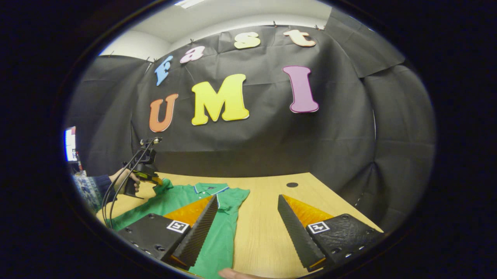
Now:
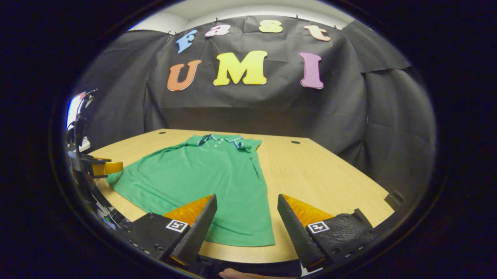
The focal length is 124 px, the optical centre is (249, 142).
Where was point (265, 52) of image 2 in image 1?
[243, 76]
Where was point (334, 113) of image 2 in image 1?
[336, 138]
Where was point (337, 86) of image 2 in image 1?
[335, 101]
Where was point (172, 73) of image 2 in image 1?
[152, 110]
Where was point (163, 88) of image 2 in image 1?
[146, 129]
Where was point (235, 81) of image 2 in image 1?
[214, 118]
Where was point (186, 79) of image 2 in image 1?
[166, 118]
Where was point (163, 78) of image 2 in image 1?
[145, 117]
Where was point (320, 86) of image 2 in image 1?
[315, 107]
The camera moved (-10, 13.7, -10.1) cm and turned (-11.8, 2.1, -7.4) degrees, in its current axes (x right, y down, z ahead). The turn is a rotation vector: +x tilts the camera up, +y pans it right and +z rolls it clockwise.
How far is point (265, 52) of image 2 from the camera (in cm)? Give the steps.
Same point in image 1: (243, 76)
Lens distortion: too large to triangulate
Depth ≈ 62.5 cm
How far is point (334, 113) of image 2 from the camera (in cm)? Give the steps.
Same point in image 1: (336, 138)
Lens distortion: too large to triangulate
Depth ≈ 64.2 cm
